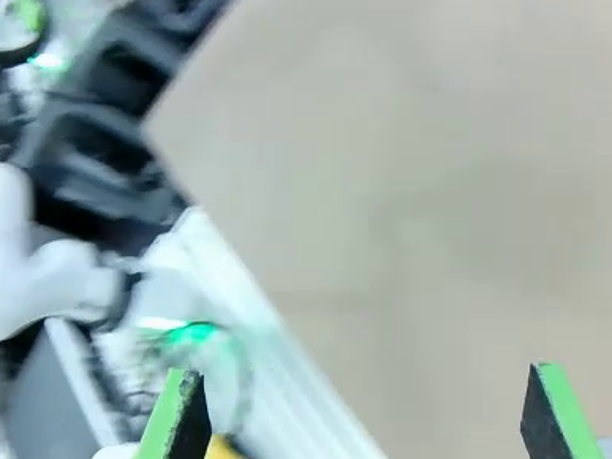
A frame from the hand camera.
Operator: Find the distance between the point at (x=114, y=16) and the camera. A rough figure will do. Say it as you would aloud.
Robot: One hundred sixty-seven centimetres.
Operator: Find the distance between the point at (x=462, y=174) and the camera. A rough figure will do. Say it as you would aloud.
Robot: Fifty-five centimetres.
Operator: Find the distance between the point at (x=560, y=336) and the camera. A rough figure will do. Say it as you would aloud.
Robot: Forty-five centimetres.
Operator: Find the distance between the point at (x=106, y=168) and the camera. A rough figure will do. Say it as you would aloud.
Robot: Two hundred twenty-one centimetres.
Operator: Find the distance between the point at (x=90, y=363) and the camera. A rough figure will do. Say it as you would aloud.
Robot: One hundred six centimetres.
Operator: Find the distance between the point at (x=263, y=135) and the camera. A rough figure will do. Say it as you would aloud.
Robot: Seventy-five centimetres.
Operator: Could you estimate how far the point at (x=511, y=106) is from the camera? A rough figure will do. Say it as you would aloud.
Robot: Fifty-four centimetres.
